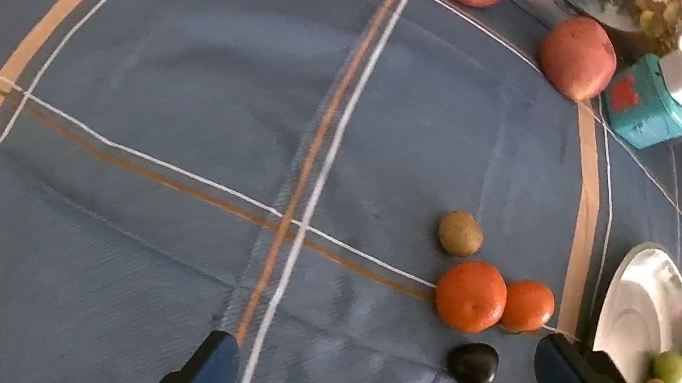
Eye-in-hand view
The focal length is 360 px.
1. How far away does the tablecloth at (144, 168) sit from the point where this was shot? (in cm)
Approximately 15.5cm
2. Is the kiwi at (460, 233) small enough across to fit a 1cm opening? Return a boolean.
False
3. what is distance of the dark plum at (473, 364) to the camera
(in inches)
Approximately 7.4in
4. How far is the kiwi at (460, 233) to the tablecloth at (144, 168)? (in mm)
Approximately 175mm
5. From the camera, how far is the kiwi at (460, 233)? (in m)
Approximately 0.198m
